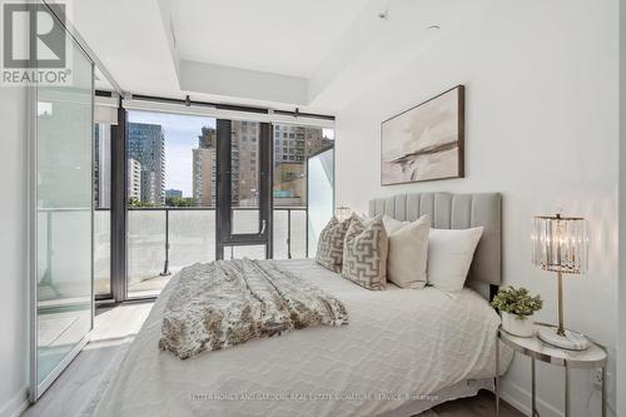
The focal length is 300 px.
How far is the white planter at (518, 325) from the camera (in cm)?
138.4
